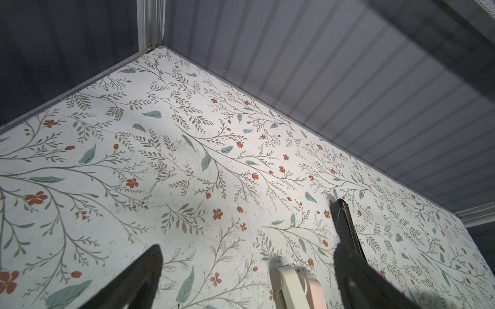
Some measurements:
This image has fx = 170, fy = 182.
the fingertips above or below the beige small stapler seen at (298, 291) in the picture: above
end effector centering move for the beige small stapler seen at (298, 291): right 7 cm, down 16 cm
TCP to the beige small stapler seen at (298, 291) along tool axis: 6 cm
